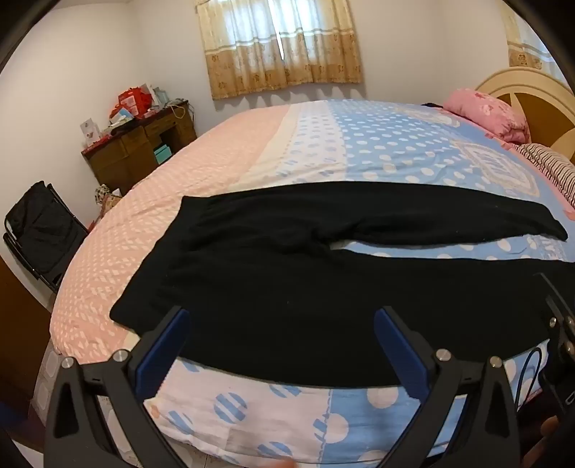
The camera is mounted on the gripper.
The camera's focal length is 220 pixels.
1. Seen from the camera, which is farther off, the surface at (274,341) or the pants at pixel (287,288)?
The pants at pixel (287,288), I'd say.
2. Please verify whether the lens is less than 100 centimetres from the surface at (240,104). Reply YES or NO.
NO.
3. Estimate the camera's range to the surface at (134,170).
The surface at (134,170) sits about 140.3 centimetres away.
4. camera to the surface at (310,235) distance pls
Somewhere near 25.2 centimetres.
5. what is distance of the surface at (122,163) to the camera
Its depth is about 132.7 centimetres.
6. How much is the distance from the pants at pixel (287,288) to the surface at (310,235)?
About 6.8 centimetres apart.
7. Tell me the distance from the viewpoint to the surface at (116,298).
The camera is 22.1 centimetres from the surface at (116,298).
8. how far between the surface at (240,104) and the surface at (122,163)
Somewhere around 132.0 centimetres.
